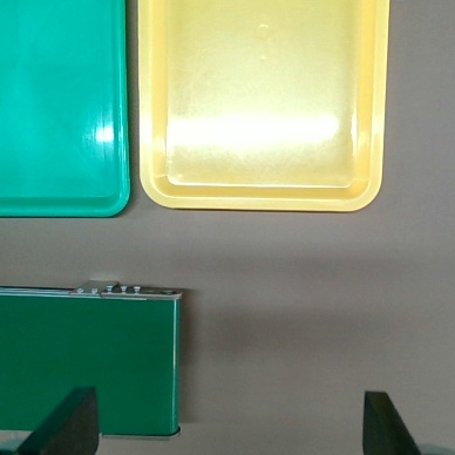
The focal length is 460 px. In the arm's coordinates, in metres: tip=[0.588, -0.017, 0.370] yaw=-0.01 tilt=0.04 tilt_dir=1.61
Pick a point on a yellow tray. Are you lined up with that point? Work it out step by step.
Yellow tray: pixel (263, 46)
Going straight down, the gripper lands at: (252, 262)
Gap right in the image ≈ 0.014 m
Gap up in the image ≈ 0.243 m
Image right, in the arm's axes = (cos(yaw), sin(yaw)) = (cos(-0.01), sin(-0.01)) = (1.000, -0.010)
Image up, in the arm's axes = (-sin(yaw), cos(yaw)) = (0.010, 1.000)
Move = gap right × image right + gap up × image up = 0.014 × (1.000, -0.010) + 0.243 × (0.010, 1.000) = (0.016, 0.243) m
Target = tip + move = (0.588, -0.017) + (0.016, 0.243) = (0.604, 0.226) m
Distance to move = √(0.016² + 0.243²) = 0.244 m
Lined up (within 0.02 m)? 0.244 ≥ 0.02, so no
